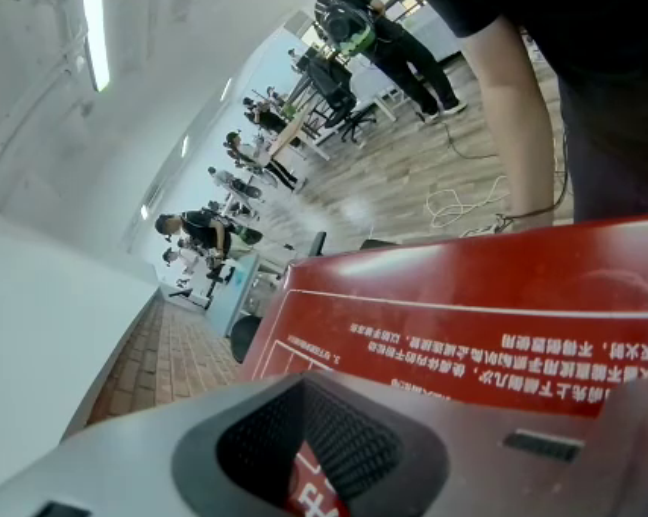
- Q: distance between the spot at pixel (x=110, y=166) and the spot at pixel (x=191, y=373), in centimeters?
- Around 293.5 centimeters, point to point.
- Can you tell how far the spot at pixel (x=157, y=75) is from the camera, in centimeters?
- Roughly 200.9 centimeters from the viewpoint.
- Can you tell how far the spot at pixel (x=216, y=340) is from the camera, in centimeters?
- Approximately 161.1 centimeters.
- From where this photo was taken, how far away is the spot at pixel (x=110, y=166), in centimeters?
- Estimated at 201.3 centimeters.
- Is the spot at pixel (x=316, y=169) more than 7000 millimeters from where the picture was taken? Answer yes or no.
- No
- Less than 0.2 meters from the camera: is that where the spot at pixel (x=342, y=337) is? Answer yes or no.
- Yes
